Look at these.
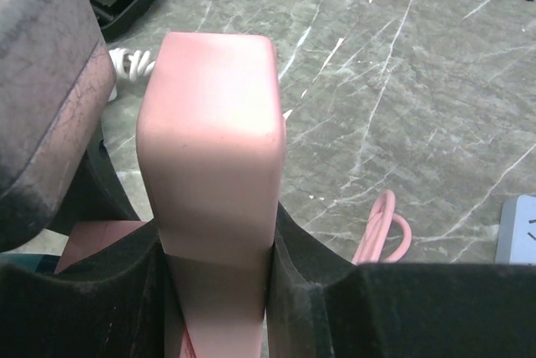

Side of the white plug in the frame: right.
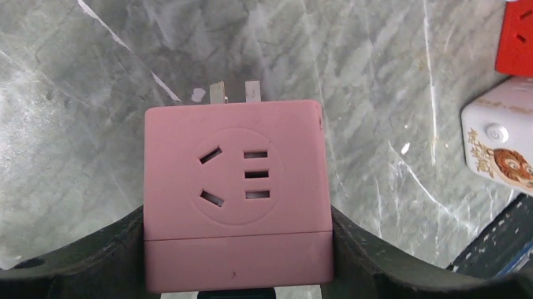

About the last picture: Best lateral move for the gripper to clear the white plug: left.
